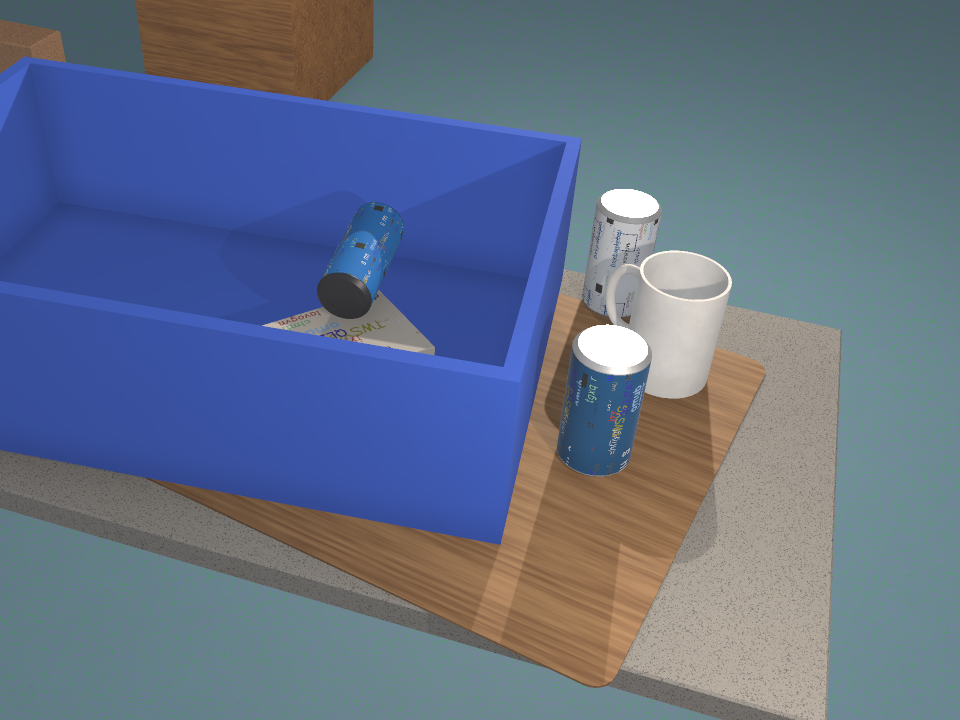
Operator: Give me the depth of the can at pixel (360, 261). (in centimetres) No need to be exact.
Robot: 97 cm
Operator: The spot at (470, 662) is it farther from camera than the mug at pixel (675, 319)? Write 1 for yes and 0 for no.
Robot: 1
Operator: which of the spot at (427, 267) and the spot at (953, 201) does the camera see from farther away
Robot: the spot at (953, 201)
Operator: If I'm looking through this camera, how far away is the spot at (216, 278) in centimetres? No need to be exact.
Robot: 110 cm
Operator: What's the camera's distance to the spot at (422, 316) in centimetres? No need to be exact.
Robot: 108 cm
Operator: Judging from the image, how far is the spot at (953, 201) from the can at pixel (360, 261) in centimetres? No need to be exact.
Robot: 223 cm
Operator: What is the Euclidean distance between the spot at (427, 267) and the mug at pixel (675, 319) in centimetres? No need to be exact.
Robot: 32 cm
Operator: Find the distance between the spot at (735, 300) and the camera. (in centimetres) No need to be exact.
Robot: 229 cm
